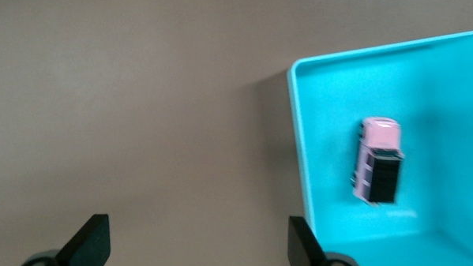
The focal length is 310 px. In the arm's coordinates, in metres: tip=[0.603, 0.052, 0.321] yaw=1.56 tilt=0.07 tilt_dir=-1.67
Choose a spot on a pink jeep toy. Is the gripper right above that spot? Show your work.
Pink jeep toy: pixel (378, 162)
Where the gripper would land: (226, 126)
Error right in the picture ≈ 0.217 m
Error up in the picture ≈ -0.044 m
Picture right, in the arm's axes = (cos(yaw), sin(yaw)) = (cos(1.56), sin(1.56)) = (0.011, 1.000)
Picture up, in the arm's axes = (-sin(yaw), cos(yaw)) = (-1.000, 0.011)
Move = error right × picture right + error up × picture up = 0.217 × (0.011, 1.000) + (-0.044) × (-1.000, 0.011) = (0.046, 0.217) m
Goal = tip + move = (0.603, 0.052) + (0.046, 0.217) = (0.649, 0.269) m
Distance to move = √(0.046² + 0.217²) = 0.222 m
Lined up (within 0.02 m)? 0.222 ≥ 0.02, so no
